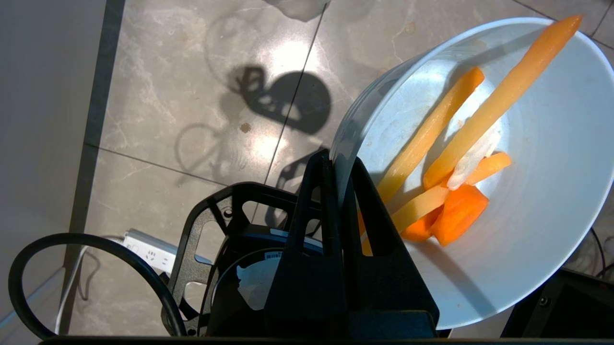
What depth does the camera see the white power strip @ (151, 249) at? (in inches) 29.0 in.
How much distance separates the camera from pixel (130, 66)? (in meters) 0.628 m.
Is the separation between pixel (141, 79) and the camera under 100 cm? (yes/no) Yes.
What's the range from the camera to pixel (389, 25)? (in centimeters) 65.7 cm.
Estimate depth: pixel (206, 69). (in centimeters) 64.7 cm.
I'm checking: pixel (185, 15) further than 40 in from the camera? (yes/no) No.
